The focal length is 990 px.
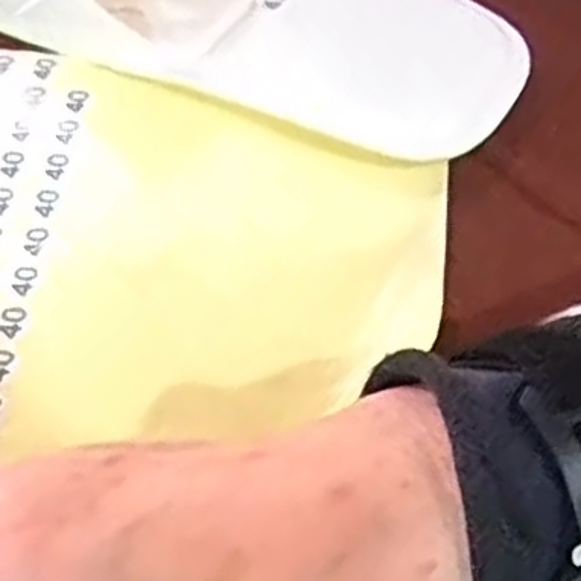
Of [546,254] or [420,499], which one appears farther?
[546,254]

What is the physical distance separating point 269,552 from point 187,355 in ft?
0.373

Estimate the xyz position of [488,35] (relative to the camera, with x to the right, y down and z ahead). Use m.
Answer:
(0.066, -0.085, 0.331)

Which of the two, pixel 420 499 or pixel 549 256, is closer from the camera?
pixel 420 499

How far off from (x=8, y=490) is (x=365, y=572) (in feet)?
0.211

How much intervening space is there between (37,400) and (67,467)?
91mm

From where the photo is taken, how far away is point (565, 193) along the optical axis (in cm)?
30.6

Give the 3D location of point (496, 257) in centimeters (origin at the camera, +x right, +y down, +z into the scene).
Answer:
(6.1, -1.0, 28.9)

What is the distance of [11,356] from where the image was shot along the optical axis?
0.276m

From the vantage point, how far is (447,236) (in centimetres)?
29.0

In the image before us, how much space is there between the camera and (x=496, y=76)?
1.052ft

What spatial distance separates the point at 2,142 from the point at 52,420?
0.333ft

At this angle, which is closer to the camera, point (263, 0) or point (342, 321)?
point (342, 321)

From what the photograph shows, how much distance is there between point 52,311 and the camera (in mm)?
284

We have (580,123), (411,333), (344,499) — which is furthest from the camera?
(580,123)

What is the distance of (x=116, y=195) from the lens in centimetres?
30.4

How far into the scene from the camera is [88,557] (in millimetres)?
163

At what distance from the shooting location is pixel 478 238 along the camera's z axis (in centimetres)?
29.3

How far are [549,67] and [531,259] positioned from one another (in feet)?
0.243

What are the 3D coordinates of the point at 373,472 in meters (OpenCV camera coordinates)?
(0.015, 0.034, 0.182)

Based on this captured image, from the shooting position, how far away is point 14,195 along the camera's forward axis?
0.308 metres

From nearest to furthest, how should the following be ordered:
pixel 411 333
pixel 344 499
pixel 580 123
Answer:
pixel 344 499 → pixel 411 333 → pixel 580 123

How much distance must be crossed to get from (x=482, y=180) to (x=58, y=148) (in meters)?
0.133
